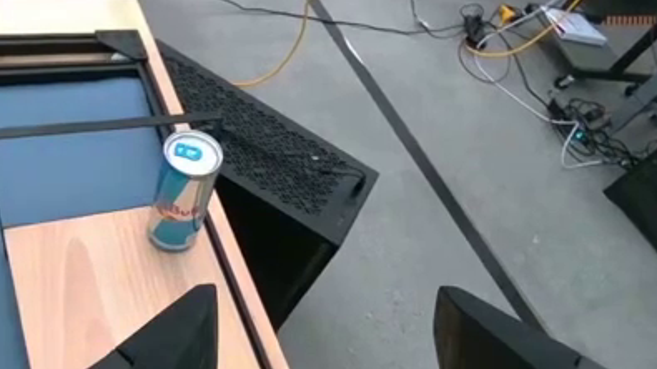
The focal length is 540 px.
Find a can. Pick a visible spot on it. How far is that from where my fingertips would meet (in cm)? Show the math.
Where the fingertips would meet: pixel (338, 310), depth ≈ 10.9 cm
Can: pixel (192, 152), depth ≈ 47.7 cm
Ahead = object depth − fingertip depth = 47.7 − 10.9 = 36.8 cm
Right of the fingertips ≈ -9.3 cm
Down from the fingertips ≈ -7.7 cm
Total distance = √(ahead² + right² + down²) = √(36.8² + (-9.3)² + (-7.7)²) = 38.7 cm
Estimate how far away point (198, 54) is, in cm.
211.5
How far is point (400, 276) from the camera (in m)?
1.795
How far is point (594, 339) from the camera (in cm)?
190.4
